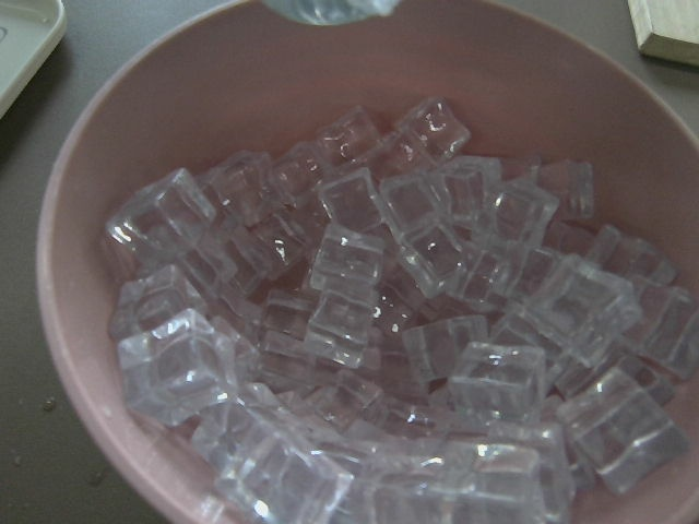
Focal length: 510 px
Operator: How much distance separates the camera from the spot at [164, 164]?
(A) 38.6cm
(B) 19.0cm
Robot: B
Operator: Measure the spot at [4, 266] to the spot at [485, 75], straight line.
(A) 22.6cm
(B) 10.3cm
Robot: A
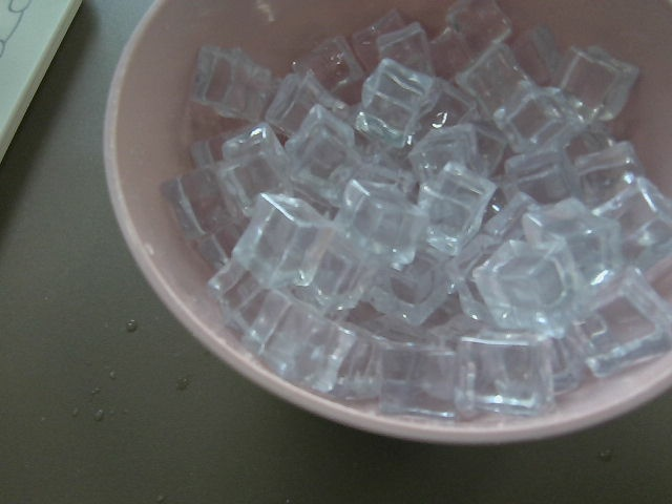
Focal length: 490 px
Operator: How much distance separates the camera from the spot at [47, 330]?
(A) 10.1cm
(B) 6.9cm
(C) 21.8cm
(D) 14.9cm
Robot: C
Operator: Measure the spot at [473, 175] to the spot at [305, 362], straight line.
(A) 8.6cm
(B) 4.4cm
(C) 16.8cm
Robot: A
